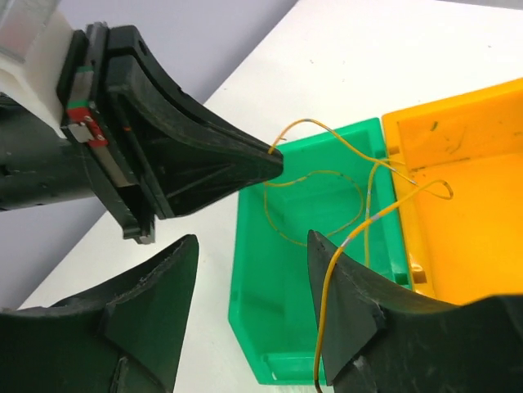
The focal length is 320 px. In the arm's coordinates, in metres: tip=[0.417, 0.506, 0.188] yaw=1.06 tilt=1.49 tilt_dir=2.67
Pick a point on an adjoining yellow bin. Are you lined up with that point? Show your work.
Adjoining yellow bin: pixel (462, 139)
Going straight down, the gripper lands at: (339, 318)
Gap right in the picture ≈ 0.123 m
Gap up in the picture ≈ 0.106 m
Picture right, in the arm's axes = (cos(yaw), sin(yaw)) = (cos(1.06), sin(1.06)) = (0.489, 0.872)
Picture up, in the arm's axes = (-sin(yaw), cos(yaw)) = (-0.872, 0.489)
Move = gap right × picture right + gap up × picture up = 0.123 × (0.489, 0.872) + 0.106 × (-0.872, 0.489) = (-0.032, 0.159) m
Goal = tip + move = (0.417, 0.506) + (-0.032, 0.159) = (0.385, 0.665) m
Length of the move = √((-0.032)² + 0.159²) = 0.162 m
Lined up (within 0.02 m)? 0.162 ≥ 0.02, so no
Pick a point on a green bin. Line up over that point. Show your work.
Green bin: pixel (271, 310)
Going straight down, the gripper lands at: (339, 318)
Gap right in the picture ≈ -0.047 m
Gap up in the picture ≈ 0.006 m
Picture right, in the arm's axes = (cos(yaw), sin(yaw)) = (cos(1.06), sin(1.06)) = (0.489, 0.872)
Picture up, in the arm's axes = (-sin(yaw), cos(yaw)) = (-0.872, 0.489)
Move = gap right × picture right + gap up × picture up = -0.047 × (0.489, 0.872) + 0.006 × (-0.872, 0.489) = (-0.028, -0.038) m
Goal = tip + move = (0.417, 0.506) + (-0.028, -0.038) = (0.389, 0.468) m
Length of the move = √((-0.028)² + (-0.038)²) = 0.047 m
Lined up before moving (within 0.02 m)? 0.047 ≥ 0.02, so no
